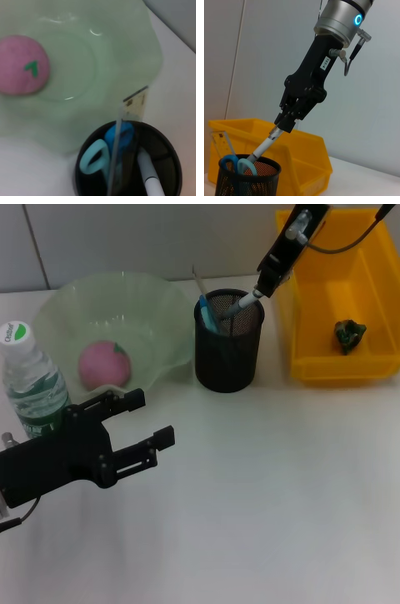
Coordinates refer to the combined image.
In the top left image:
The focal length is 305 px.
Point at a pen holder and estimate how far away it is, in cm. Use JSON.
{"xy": [166, 154], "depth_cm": 24.6}
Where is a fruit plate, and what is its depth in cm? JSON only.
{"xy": [95, 8], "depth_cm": 36.9}
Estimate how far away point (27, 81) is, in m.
0.313
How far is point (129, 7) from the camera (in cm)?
35.0
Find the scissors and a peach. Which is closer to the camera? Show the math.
Scissors: at (105, 147), depth ≈ 23.5 cm
Peach: at (17, 64), depth ≈ 30.5 cm
Depths: 23.5 < 30.5
Closer to the camera: scissors
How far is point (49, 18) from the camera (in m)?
0.381
